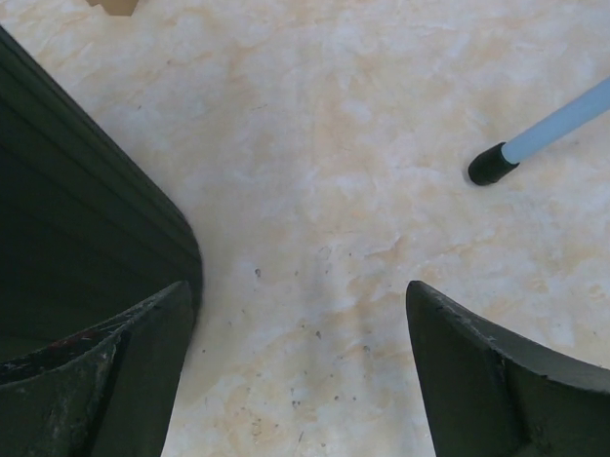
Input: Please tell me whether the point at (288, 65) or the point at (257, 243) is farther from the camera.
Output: the point at (288, 65)
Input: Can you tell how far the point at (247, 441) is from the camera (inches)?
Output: approx. 9.5 in
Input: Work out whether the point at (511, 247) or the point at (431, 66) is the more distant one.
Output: the point at (431, 66)
